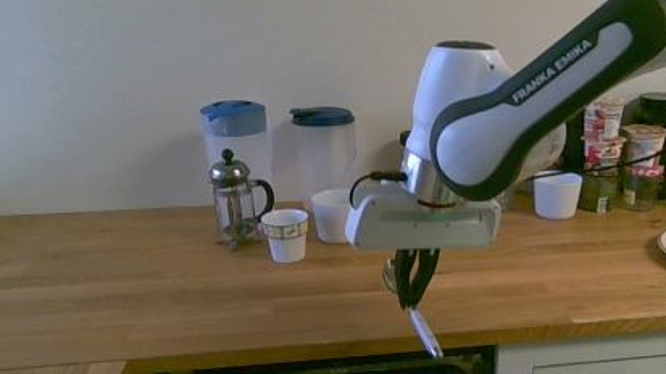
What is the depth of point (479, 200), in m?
0.649
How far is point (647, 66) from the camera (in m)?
0.560
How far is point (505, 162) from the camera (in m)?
0.609
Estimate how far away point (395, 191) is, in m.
0.775
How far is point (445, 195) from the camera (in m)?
0.761
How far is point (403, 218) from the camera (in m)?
0.790
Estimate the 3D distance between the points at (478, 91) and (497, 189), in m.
0.140
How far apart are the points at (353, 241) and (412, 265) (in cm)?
9.5
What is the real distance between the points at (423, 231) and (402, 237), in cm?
2.8
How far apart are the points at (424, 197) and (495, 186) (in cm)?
15.3
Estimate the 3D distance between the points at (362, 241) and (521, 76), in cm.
28.9
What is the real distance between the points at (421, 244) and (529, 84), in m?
0.287
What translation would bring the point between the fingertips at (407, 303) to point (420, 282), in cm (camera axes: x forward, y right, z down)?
-2.4, 1.8, -2.9
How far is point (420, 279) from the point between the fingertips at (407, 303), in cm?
4.6
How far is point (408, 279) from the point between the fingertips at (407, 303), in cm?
4.8
